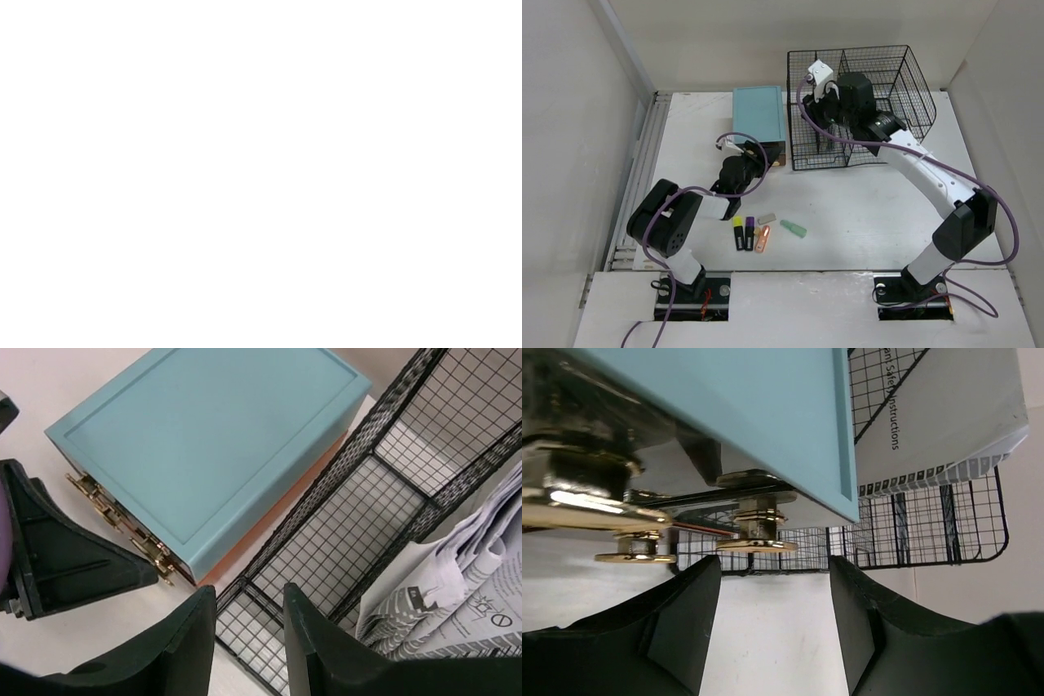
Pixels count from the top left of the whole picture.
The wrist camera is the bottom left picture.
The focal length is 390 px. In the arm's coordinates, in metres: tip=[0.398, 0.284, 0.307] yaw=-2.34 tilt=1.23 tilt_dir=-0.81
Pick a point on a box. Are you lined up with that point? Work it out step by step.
Box: at (211, 431)
Spot straight below the gripper: (231, 652)
Error right in the image ≈ -0.023 m
Error up in the image ≈ 0.163 m
Image right, in the arm's axes = (cos(yaw), sin(yaw)) = (cos(-2.34), sin(-2.34)) = (-0.696, -0.718)
Image up, in the arm's axes = (-sin(yaw), cos(yaw)) = (0.718, -0.696)
Move = error right · image right + error up · image up = -0.023 · (-0.696, -0.718) + 0.163 · (0.718, -0.696) = (0.133, -0.097) m
Target = tip + move = (0.398, 0.284) + (0.133, -0.097) = (0.531, 0.187) m
Length of the move = √(0.133² + (-0.097)²) = 0.165 m
Lined up (within 0.02 m)? 0.165 ≥ 0.02, so no
